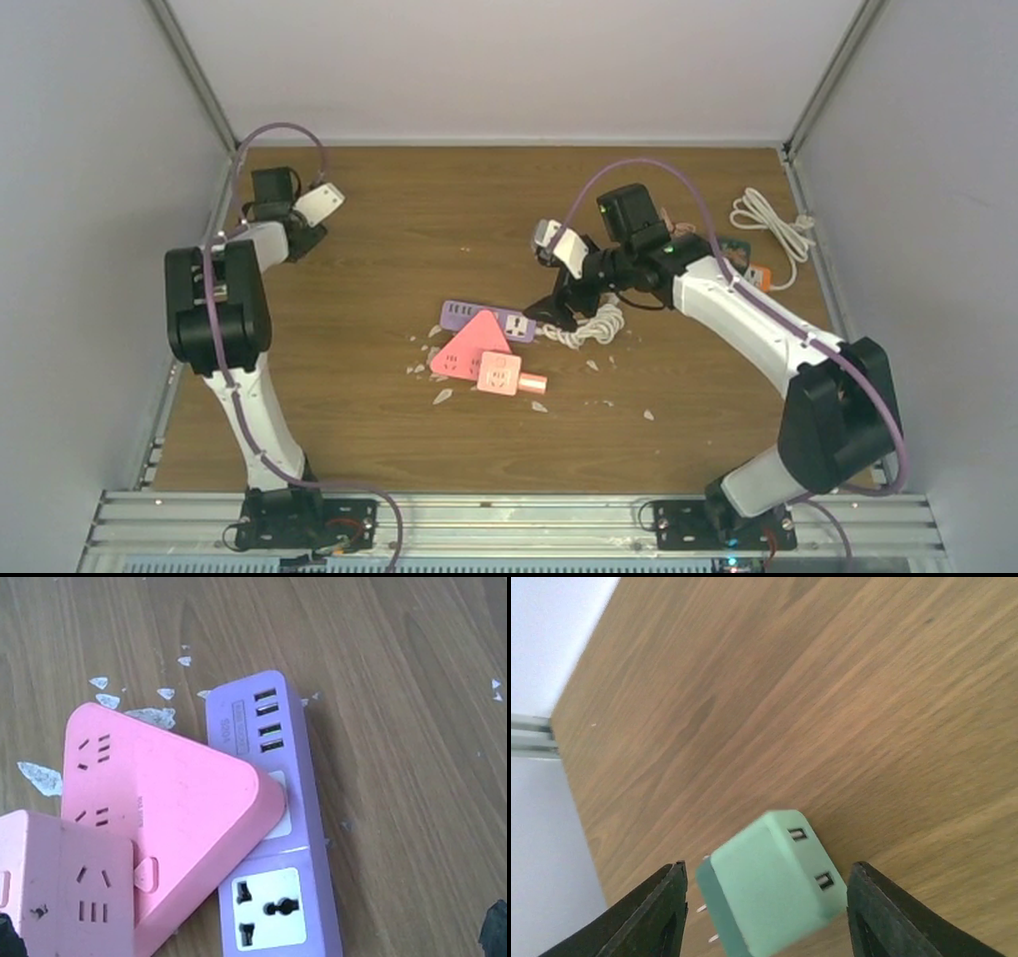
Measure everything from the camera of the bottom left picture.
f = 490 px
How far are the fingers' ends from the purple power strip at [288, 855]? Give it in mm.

It measures 135 mm.

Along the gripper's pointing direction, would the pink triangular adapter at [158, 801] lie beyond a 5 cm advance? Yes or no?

Yes

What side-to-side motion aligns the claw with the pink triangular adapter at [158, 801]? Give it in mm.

I'd say 45 mm to the left.

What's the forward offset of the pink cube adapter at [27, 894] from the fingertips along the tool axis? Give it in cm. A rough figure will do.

I'd say 6 cm.

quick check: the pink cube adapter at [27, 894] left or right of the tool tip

Pretty sure it's left.

